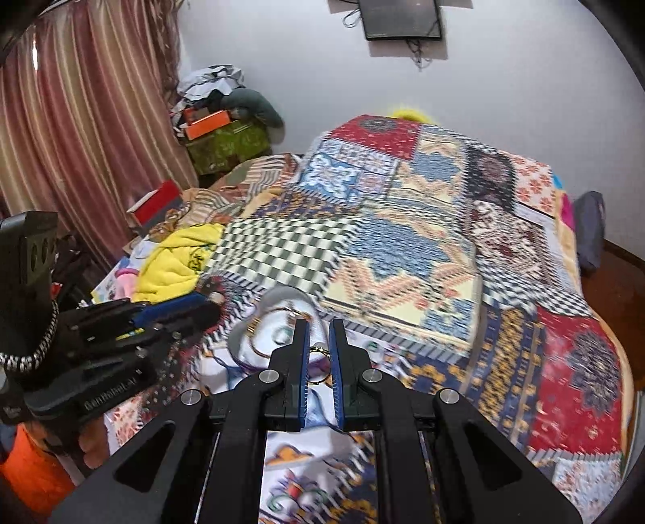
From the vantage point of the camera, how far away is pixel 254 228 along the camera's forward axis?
16.09 inches

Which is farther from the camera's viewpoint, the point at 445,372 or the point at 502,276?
the point at 502,276

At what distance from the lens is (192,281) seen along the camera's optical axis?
18.41 inches

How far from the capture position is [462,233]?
378 mm

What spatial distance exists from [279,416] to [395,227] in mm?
318

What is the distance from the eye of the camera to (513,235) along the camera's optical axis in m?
0.413

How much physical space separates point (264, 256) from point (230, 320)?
0.096 meters

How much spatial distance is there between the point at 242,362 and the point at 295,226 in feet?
0.688

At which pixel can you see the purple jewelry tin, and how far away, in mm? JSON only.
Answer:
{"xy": [258, 322], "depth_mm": 244}

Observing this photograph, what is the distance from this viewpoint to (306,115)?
143.6 cm

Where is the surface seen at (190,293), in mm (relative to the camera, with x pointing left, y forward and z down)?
(99, 169, 24)

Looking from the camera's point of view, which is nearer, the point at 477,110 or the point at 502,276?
the point at 502,276

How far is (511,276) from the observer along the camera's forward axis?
311 millimetres

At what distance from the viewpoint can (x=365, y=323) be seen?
0.248 m

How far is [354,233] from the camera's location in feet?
1.071

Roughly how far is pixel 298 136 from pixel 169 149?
3.130 feet

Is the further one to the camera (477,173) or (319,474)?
(477,173)

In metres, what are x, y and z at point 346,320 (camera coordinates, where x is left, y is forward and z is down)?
(-0.026, 0.260, 0.062)
